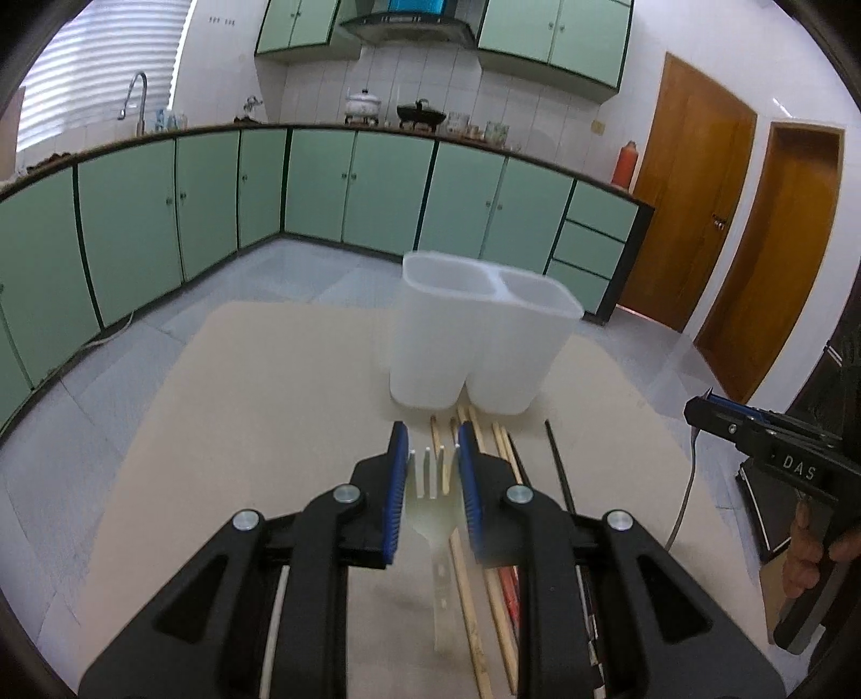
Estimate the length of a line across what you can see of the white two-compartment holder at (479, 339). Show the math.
Real size ≈ 14.3 cm
Edges: (394, 325), (561, 351)
Size in the image = √((561 - 394)² + (351 - 325)²) = 169 px
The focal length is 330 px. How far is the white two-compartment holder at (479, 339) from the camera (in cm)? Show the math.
Depth = focal length · real size / size in the image = 330 · 14.3 / 169 = 27.9 cm
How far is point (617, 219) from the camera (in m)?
1.45
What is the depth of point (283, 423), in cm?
25.3
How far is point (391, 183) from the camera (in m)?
1.66
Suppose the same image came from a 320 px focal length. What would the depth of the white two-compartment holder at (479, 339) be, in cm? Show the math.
Depth = focal length · real size / size in the image = 320 · 14.3 / 169 = 27.1 cm
